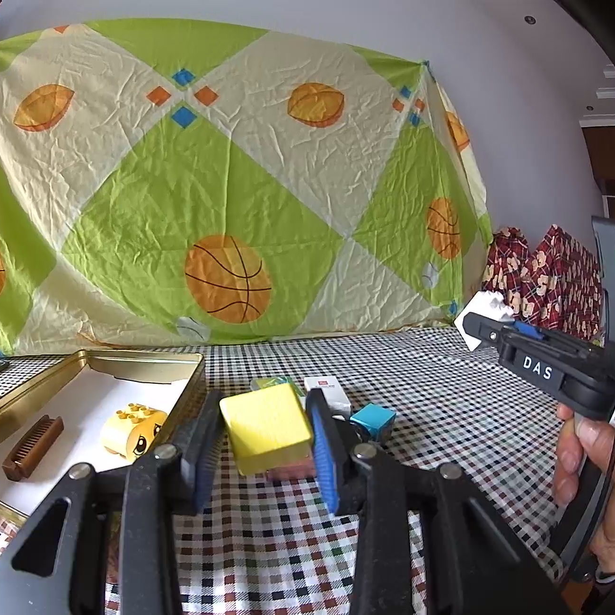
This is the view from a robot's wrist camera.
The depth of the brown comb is 176 mm.
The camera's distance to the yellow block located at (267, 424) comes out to 98 mm.
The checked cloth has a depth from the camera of 142 mm.
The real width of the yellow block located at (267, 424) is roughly 28 mm.
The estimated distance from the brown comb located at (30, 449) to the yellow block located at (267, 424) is 236 mm.
